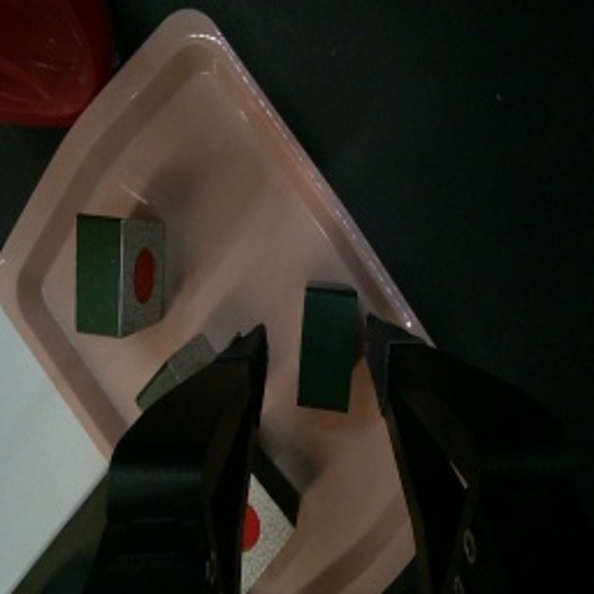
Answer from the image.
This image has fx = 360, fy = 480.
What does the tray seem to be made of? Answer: Shiny plastic, it seems
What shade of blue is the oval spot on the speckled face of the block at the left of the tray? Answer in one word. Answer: Red
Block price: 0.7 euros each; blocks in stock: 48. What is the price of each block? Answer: Each block costs 0.7 euros.
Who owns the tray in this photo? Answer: The photo doesn't show who owns the tray, so I can't tell.
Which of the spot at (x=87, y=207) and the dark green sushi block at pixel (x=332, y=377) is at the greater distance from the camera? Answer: The spot at (x=87, y=207) is the farther one.
